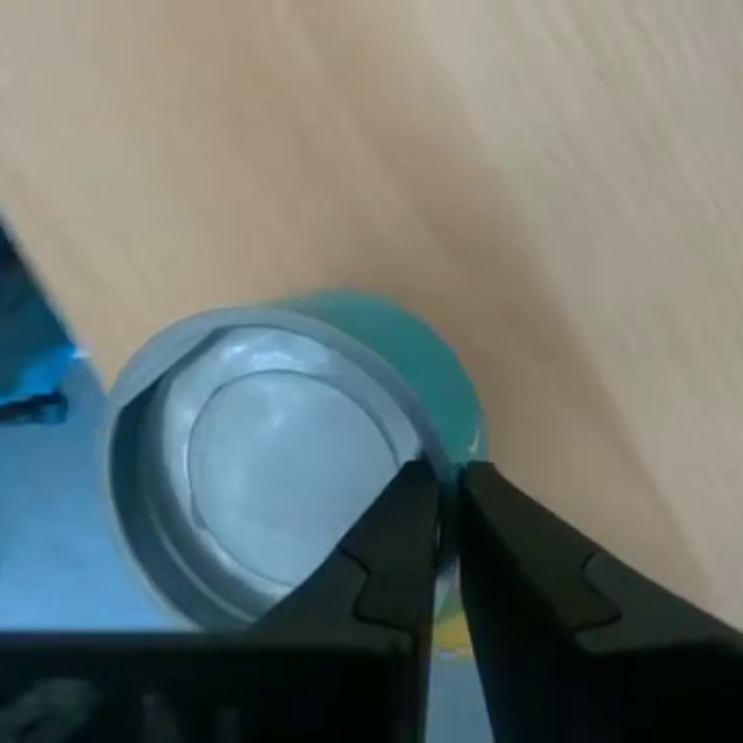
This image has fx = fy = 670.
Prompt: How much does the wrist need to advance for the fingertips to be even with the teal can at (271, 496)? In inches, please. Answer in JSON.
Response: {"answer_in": 0.4}

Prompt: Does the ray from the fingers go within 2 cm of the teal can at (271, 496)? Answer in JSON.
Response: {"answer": false}

